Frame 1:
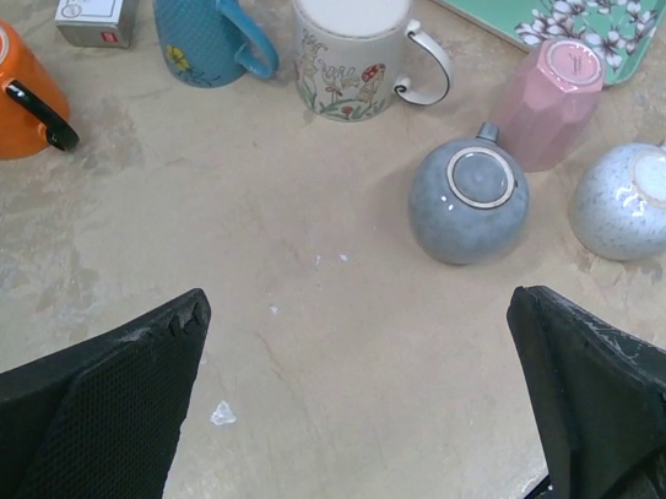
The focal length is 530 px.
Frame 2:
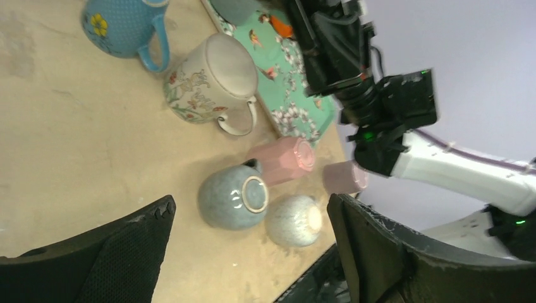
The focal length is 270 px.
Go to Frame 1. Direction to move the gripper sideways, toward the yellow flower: left.
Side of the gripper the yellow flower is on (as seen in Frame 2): left
